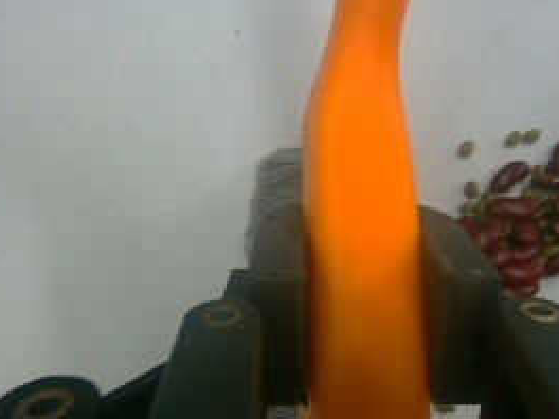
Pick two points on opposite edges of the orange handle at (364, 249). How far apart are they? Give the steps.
Physical span ≈ 2.0 cm
Opposite edges: (310, 249), (418, 249)
Span in pixels = 418 − 310 = 108 px
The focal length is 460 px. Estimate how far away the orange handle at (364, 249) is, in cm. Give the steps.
Depth = focal length × physical span ÷ span in pixels = 460 × 2.0 ÷ 108 = 8.5 cm
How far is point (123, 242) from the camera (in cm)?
15.6
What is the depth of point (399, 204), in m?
0.087
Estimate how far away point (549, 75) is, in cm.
16.9
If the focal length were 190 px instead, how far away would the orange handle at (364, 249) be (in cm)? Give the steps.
Depth = focal length × physical span ÷ span in pixels = 190 × 2.0 ÷ 108 = 3.5 cm
